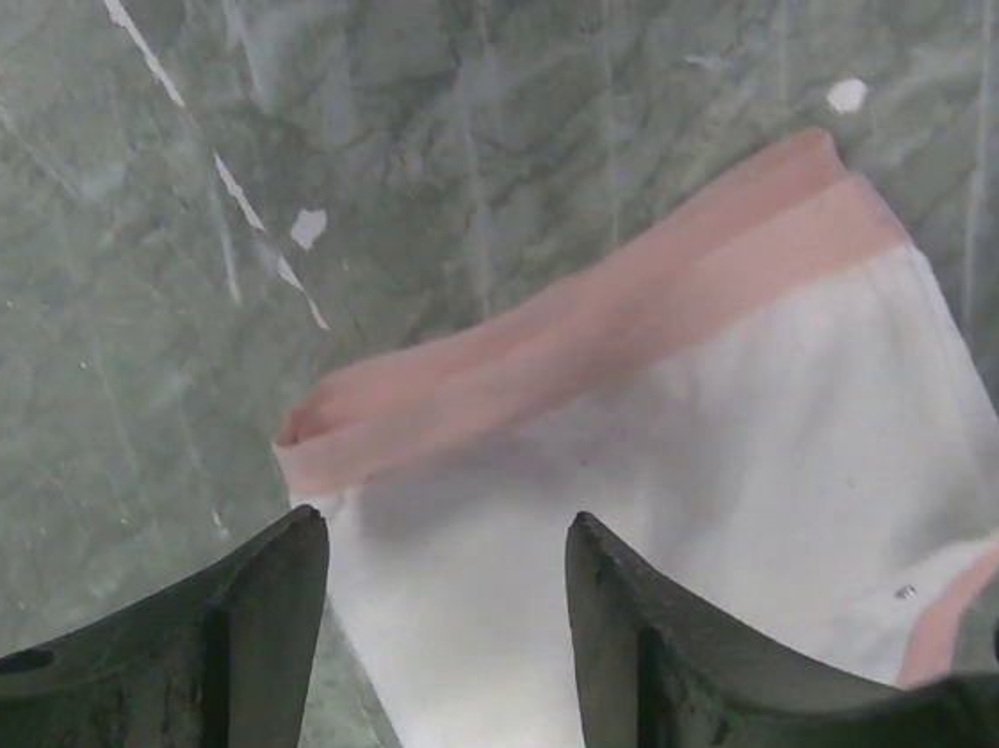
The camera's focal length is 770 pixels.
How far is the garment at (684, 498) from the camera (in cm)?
17.7
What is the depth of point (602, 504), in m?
0.177
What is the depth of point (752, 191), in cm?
15.5
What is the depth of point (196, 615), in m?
0.090
